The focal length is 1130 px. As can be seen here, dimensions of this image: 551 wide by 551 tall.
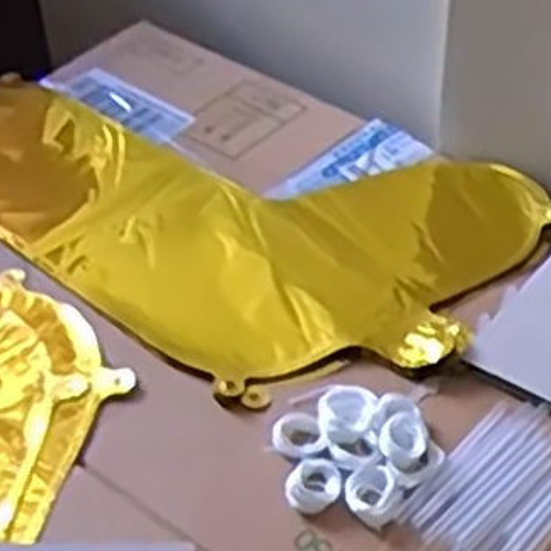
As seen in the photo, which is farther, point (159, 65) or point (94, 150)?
point (159, 65)

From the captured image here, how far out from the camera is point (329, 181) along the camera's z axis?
2.394 feet

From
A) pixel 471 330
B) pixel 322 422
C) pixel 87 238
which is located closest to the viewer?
pixel 322 422

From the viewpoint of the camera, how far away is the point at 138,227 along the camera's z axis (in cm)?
68.6

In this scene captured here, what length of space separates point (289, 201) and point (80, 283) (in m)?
0.139

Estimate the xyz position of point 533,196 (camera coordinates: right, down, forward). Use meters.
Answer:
(0.160, -0.049, 0.698)

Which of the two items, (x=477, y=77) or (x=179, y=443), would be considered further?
(x=477, y=77)

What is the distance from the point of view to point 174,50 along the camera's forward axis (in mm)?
852

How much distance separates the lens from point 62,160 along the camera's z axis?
29.43 inches

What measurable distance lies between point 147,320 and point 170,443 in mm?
89

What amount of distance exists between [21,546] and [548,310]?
31.0cm

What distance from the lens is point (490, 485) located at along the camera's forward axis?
53.7 cm

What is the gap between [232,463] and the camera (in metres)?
0.551

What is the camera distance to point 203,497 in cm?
53.7

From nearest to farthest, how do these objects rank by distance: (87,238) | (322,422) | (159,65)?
(322,422) → (87,238) → (159,65)

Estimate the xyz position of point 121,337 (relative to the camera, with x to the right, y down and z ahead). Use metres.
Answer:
(-0.084, 0.034, 0.621)

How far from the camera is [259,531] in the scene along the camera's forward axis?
52.3cm

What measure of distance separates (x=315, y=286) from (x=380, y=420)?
0.362 feet

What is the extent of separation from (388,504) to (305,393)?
81mm

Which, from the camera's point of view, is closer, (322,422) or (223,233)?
(322,422)

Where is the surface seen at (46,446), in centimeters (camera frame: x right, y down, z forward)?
(-11.3, 8.5, 56.4)

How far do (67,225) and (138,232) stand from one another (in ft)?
0.160

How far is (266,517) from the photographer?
527mm
